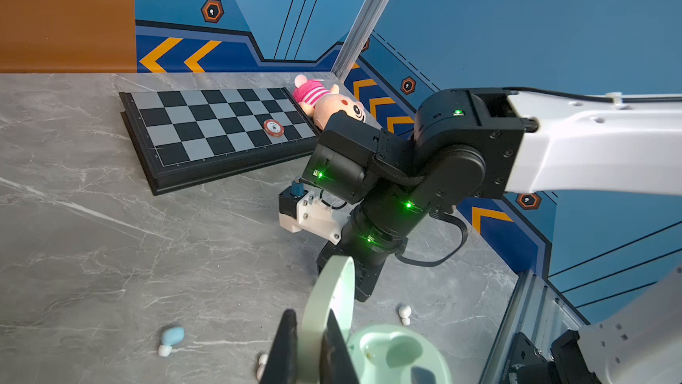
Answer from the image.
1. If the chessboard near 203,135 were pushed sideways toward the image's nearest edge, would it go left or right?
Left.
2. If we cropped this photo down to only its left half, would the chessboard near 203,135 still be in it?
Yes.
